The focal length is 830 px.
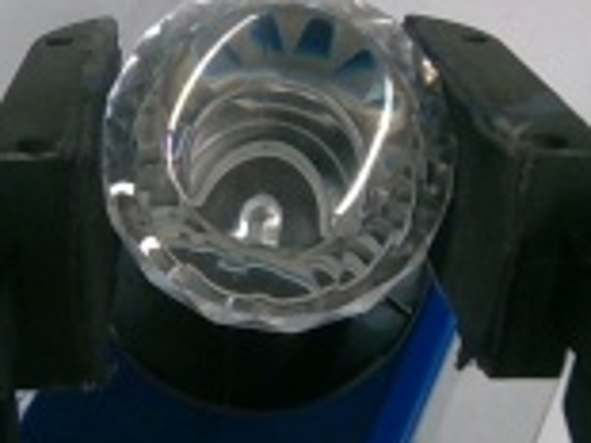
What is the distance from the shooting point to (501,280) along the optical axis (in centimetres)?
8.7

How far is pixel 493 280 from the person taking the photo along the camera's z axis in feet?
0.290

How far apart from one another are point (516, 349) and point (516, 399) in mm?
112

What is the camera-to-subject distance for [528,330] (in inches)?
3.54

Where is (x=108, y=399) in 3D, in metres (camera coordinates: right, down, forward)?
(-0.040, 0.038, 0.178)

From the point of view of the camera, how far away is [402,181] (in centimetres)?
9.5

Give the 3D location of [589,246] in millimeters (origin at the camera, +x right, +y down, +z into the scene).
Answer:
(29, 2, 85)

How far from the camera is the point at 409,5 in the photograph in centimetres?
21.6

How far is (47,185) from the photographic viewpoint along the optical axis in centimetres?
7.8

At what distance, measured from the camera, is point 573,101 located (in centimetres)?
21.2

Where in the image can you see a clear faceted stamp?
(276, 173)

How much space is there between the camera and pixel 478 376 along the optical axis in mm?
197

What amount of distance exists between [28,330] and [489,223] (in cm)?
4.9
